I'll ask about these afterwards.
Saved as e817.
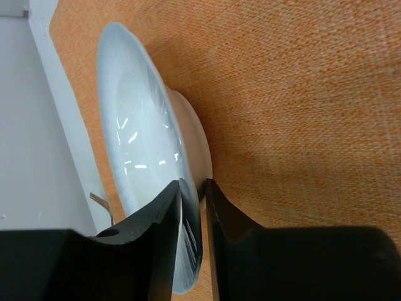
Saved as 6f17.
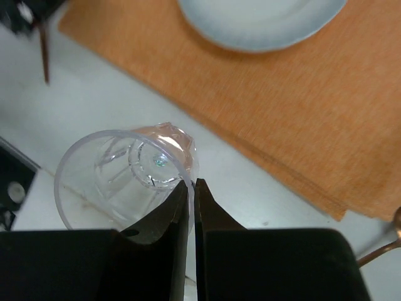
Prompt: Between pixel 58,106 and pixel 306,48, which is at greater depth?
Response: Pixel 58,106 lies farther out.

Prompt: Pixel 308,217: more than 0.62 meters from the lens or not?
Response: nope

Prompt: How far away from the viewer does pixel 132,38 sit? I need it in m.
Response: That's 0.31 meters.

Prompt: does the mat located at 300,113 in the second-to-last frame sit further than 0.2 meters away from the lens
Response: nope

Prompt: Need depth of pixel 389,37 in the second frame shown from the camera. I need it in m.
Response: About 0.25 meters.

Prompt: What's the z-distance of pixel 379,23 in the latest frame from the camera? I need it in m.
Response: Looks like 0.25 meters.

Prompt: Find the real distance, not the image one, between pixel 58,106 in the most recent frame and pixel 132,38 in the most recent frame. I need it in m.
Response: I'd say 0.15 meters.

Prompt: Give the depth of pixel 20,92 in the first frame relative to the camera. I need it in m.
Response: Around 0.60 meters.

